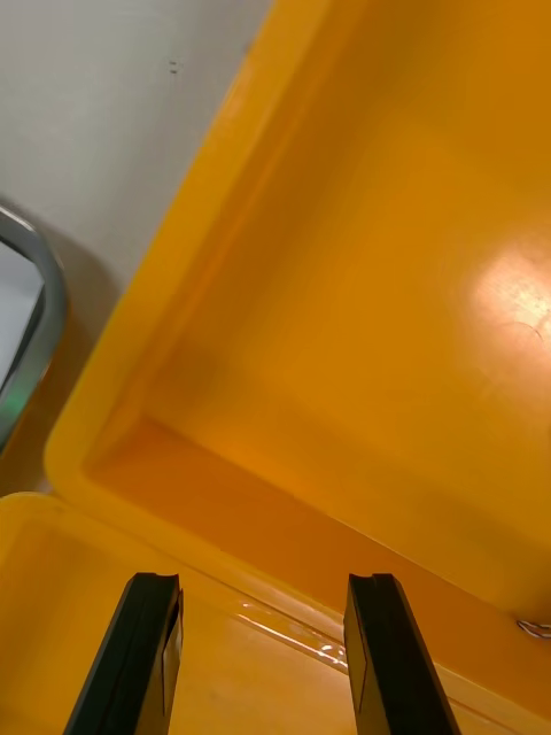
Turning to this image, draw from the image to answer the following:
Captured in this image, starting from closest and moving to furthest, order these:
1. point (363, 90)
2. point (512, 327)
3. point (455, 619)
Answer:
point (363, 90) → point (512, 327) → point (455, 619)

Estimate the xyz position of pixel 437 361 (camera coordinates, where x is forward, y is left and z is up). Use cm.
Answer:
(23.6, -9.0, 0.3)

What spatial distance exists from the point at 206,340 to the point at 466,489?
0.556 ft

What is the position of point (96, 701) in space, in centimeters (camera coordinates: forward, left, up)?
(7.0, 2.6, -5.2)

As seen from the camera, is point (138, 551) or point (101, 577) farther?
point (101, 577)

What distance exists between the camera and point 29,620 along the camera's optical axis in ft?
0.990

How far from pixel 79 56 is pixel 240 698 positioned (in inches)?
15.51

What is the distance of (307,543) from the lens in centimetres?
23.7

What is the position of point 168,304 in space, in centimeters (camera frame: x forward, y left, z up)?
(16.8, 3.6, 2.3)

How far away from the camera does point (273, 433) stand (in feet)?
0.826

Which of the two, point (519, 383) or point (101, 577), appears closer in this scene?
point (519, 383)

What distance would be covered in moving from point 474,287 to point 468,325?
19 mm

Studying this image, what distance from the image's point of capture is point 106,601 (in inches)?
11.55

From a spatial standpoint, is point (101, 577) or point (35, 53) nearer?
point (35, 53)

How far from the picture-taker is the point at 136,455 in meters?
0.222

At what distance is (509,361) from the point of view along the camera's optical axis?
234mm

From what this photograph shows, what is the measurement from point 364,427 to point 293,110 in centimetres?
16.0

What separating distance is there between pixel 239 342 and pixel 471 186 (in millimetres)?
134

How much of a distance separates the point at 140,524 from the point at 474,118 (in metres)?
0.233

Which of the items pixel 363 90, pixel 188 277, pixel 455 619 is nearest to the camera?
pixel 188 277

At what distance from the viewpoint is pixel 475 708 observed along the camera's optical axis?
8.70 inches

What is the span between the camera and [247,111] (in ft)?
0.485

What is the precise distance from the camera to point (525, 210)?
0.212 meters
